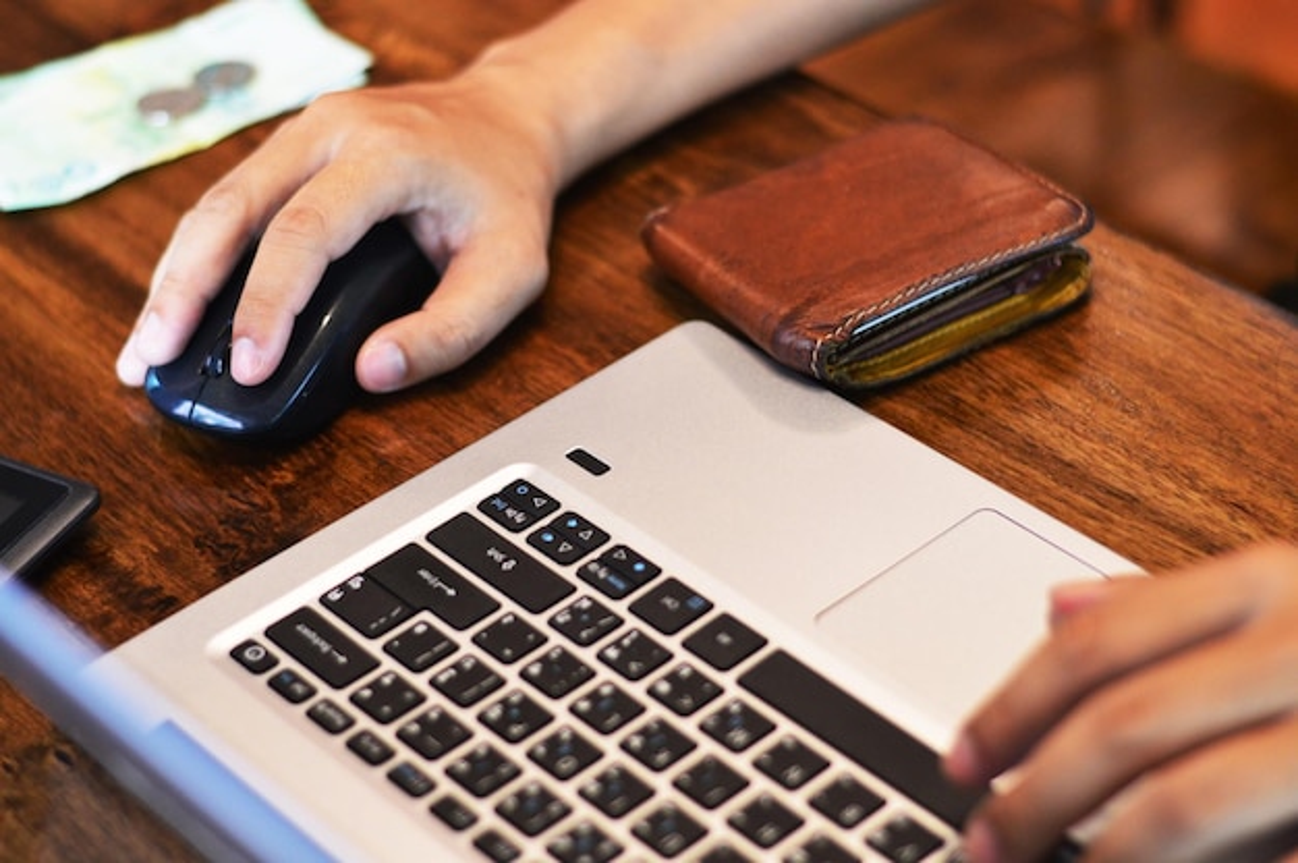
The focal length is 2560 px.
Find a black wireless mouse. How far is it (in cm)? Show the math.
Pixel: (307, 351)
Endpoints: (179, 422), (426, 260)
Span in pixels = sqrt((426 - 179)^2 + (422 - 260)^2) = 295 px
Physical span ≈ 8.6 cm
Depth = focal length * physical span / span in pixels = 2560 * 8.6 / 295 = 74.6 cm
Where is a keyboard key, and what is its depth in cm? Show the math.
Pixel: (859, 733)
Endpoints: (755, 664), (971, 810)
Span in pixels = sqrt((971 - 755)^2 + (810 - 664)^2) = 261 px
Physical span ≈ 6.4 cm
Depth = focal length * physical span / span in pixels = 2560 * 6.4 / 261 = 62.8 cm
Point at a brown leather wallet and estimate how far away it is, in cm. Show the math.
Pixel: (880, 254)
Endpoints: (660, 262), (1083, 249)
Span in pixels = sqrt((1083 - 660)^2 + (262 - 249)^2) = 423 px
Physical span ≈ 12.4 cm
Depth = focal length * physical span / span in pixels = 2560 * 12.4 / 423 = 75.0 cm
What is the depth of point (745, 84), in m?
0.88
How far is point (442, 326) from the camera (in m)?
0.75
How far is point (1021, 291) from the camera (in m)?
0.76
